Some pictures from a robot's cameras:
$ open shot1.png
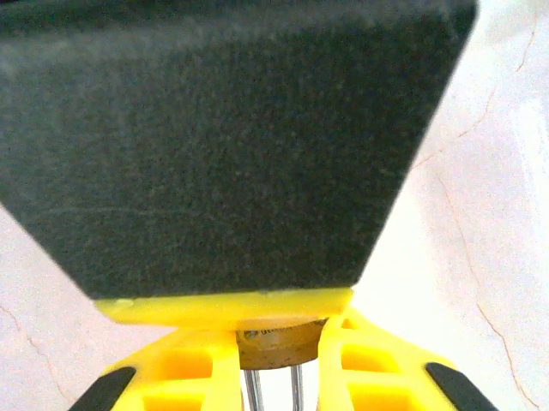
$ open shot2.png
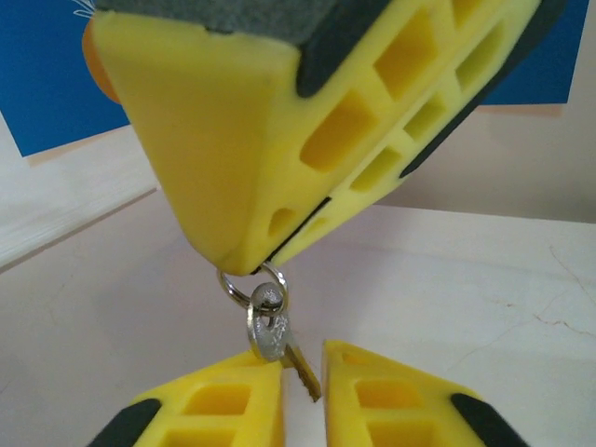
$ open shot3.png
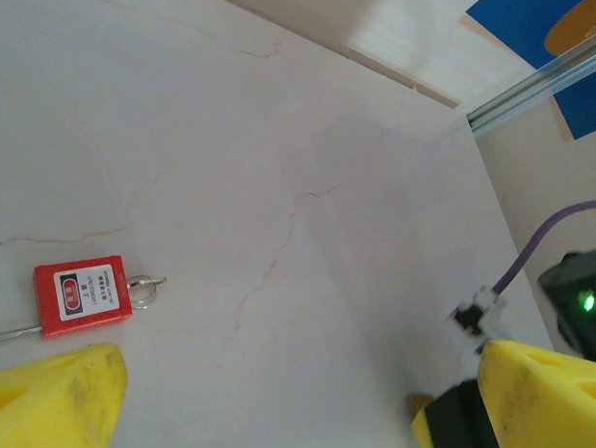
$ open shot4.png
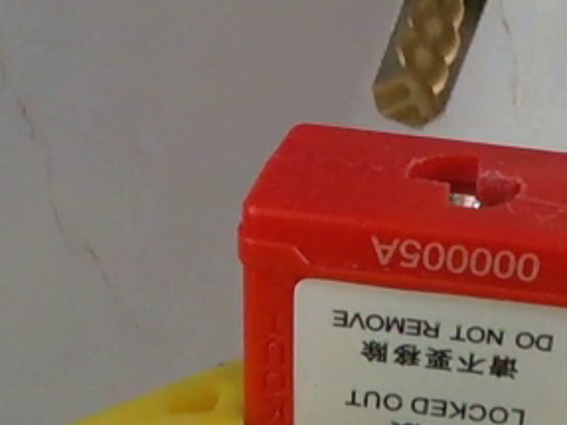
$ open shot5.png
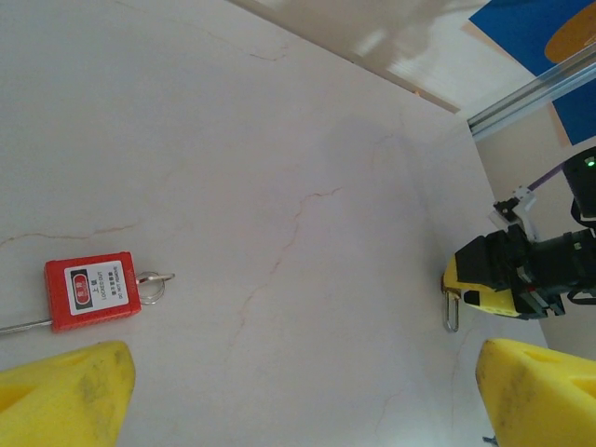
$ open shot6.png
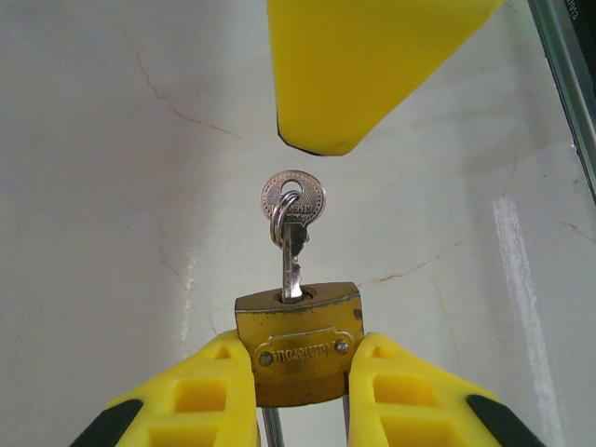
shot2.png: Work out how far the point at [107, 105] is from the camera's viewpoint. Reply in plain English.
Around 62.0 cm.
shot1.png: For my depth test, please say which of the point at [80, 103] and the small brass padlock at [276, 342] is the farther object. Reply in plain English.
The small brass padlock at [276, 342], by depth.
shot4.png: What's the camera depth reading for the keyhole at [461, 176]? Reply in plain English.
7.7 cm or so.
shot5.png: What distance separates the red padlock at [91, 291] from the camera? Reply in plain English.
Depth: 20.9 cm.
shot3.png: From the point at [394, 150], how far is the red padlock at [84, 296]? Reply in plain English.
They're about 42.5 cm apart.
